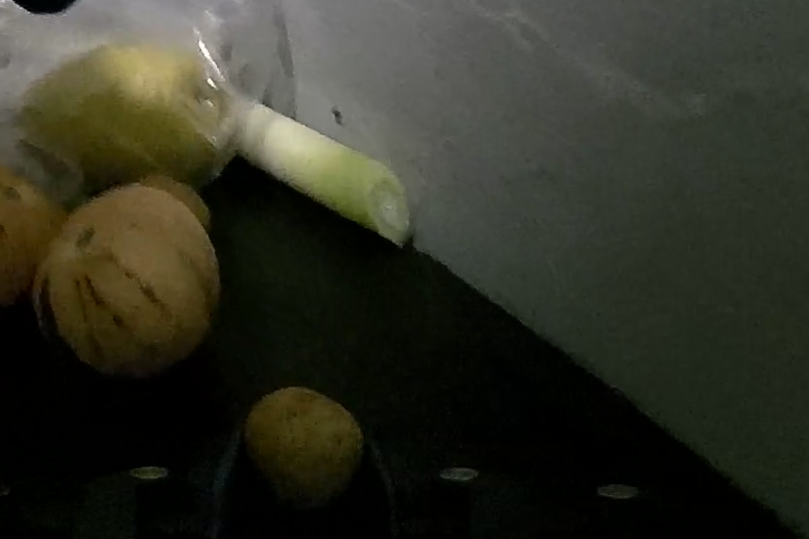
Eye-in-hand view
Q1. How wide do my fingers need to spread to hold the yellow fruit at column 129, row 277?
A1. About 1.7 in.

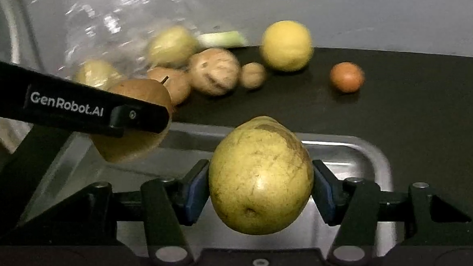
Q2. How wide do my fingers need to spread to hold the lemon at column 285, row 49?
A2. About 2.3 in.

